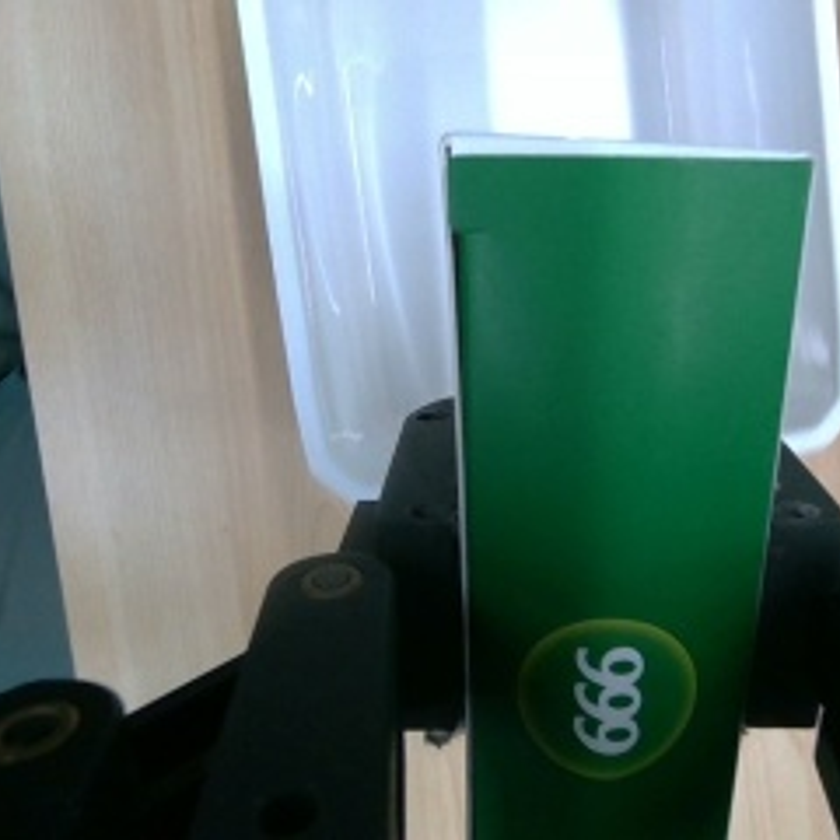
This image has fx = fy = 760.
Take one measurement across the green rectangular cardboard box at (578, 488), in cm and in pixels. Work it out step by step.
Physical size ≈ 2.9 cm
Endpoints: (463, 488), (771, 488)
Size in pixels = 771 − 463 = 308 px
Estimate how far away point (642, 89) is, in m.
0.35
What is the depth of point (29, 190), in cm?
34.0
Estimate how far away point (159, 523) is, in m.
0.36
